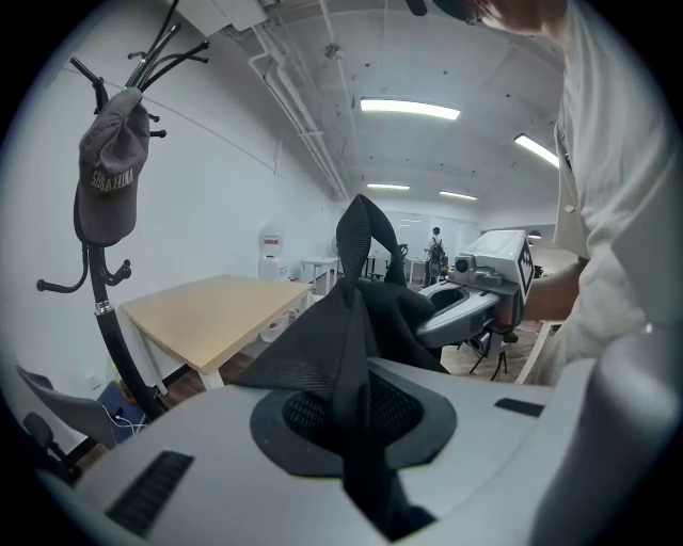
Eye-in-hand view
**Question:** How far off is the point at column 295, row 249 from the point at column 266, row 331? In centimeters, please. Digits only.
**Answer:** 173.3

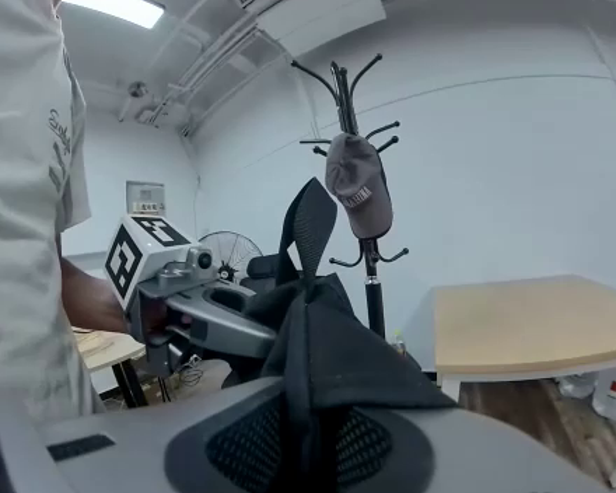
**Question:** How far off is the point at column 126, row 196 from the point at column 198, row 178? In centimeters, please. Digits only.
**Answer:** 91.8

